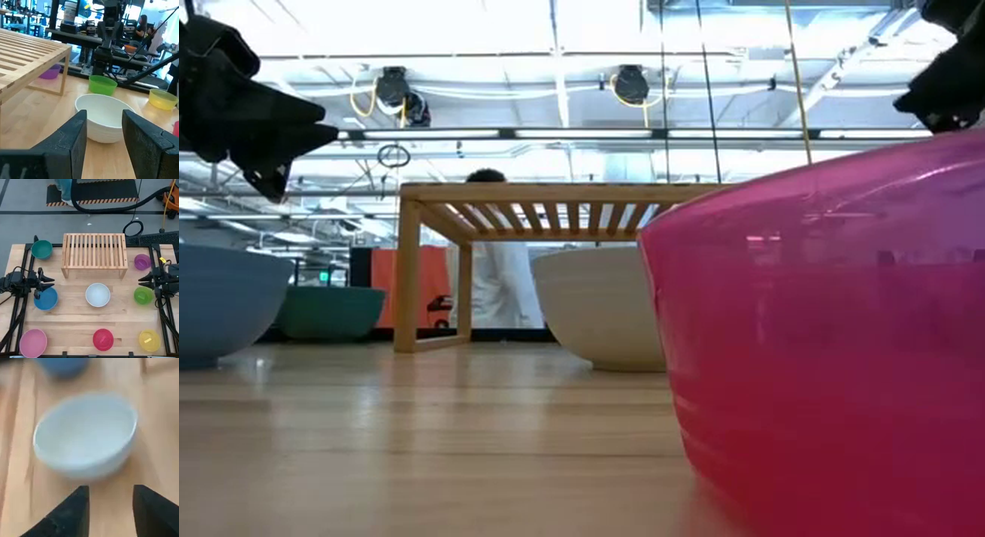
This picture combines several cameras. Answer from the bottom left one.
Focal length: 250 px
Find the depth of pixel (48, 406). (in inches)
20.9
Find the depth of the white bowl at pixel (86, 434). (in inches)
16.1
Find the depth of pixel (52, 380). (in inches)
23.7
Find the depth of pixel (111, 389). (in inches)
20.4
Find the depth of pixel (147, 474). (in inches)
14.0
